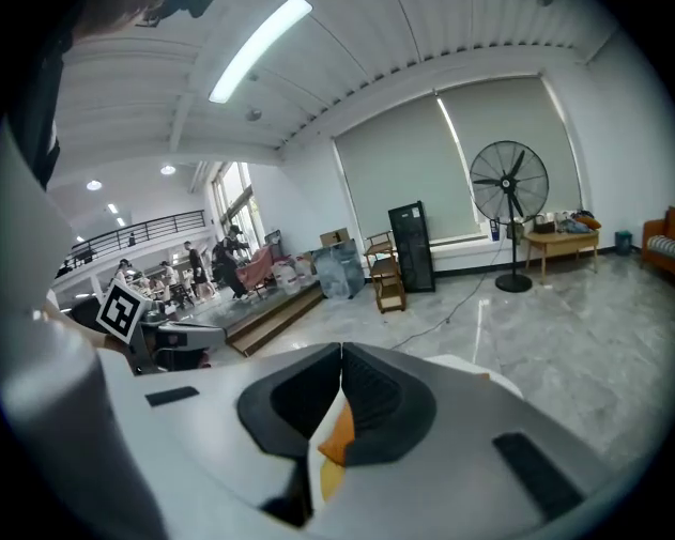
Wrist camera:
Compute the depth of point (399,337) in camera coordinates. I'd estimate 1255 millimeters.
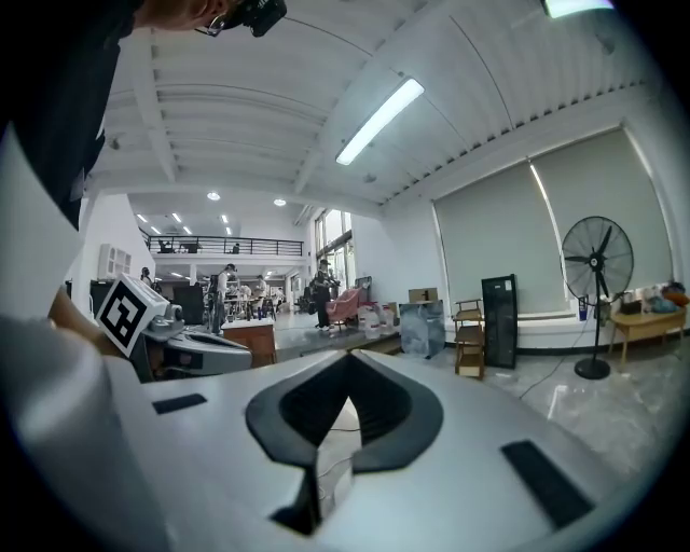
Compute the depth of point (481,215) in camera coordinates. I'd estimate 2043 millimeters.
